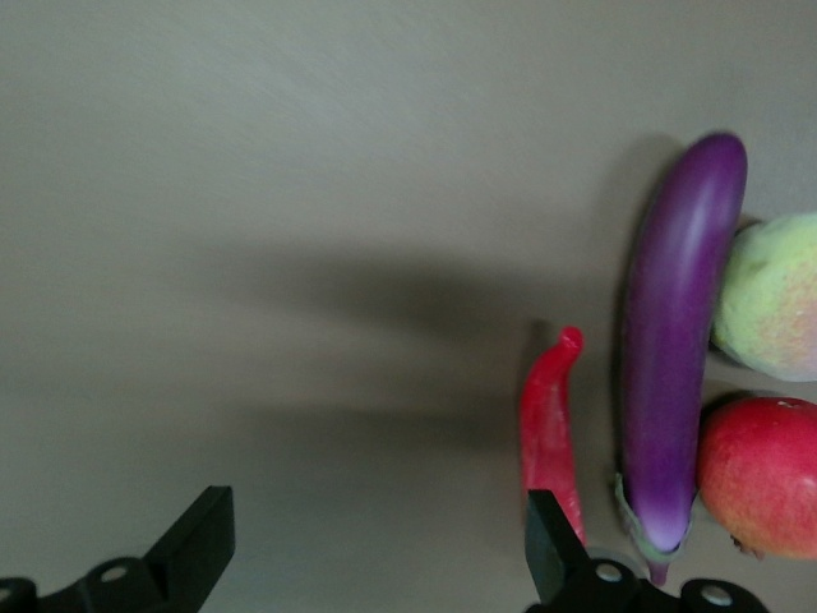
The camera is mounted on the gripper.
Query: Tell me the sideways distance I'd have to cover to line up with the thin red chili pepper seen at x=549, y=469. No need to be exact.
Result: My estimate is 3 inches right.
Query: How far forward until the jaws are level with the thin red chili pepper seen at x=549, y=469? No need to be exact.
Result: About 4 inches along the axis.
